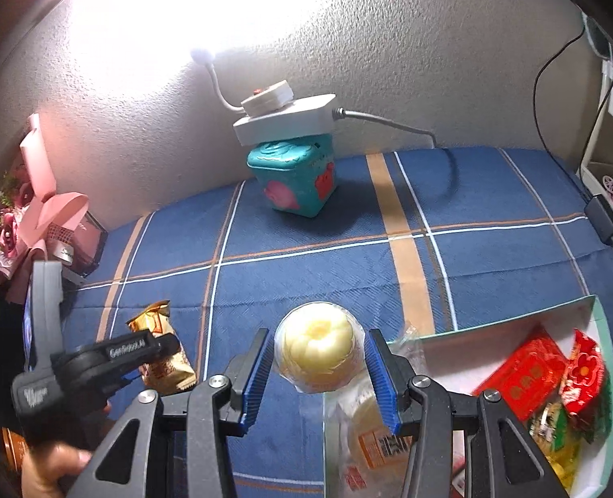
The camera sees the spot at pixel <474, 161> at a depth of 295mm.
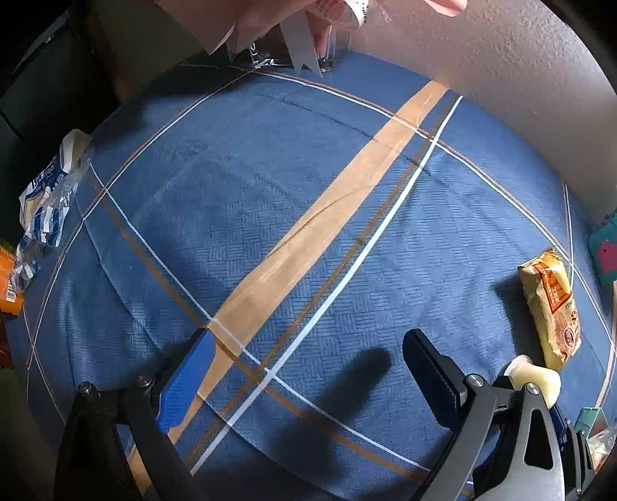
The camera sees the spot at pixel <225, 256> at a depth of 147mm.
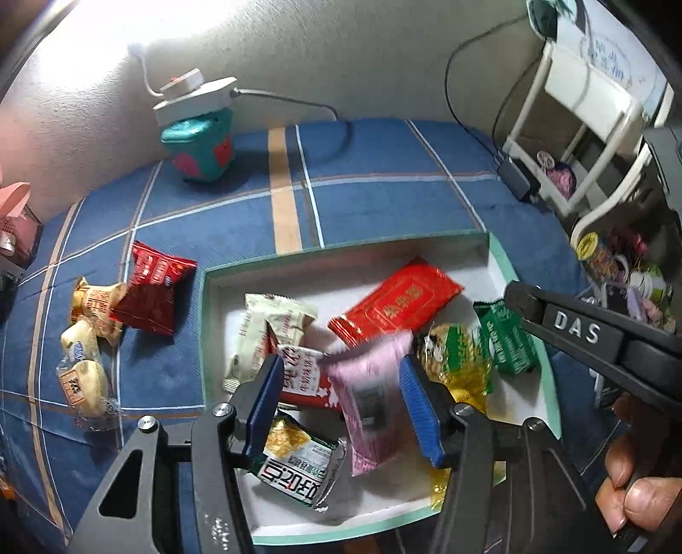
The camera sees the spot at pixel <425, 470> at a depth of 185mm.
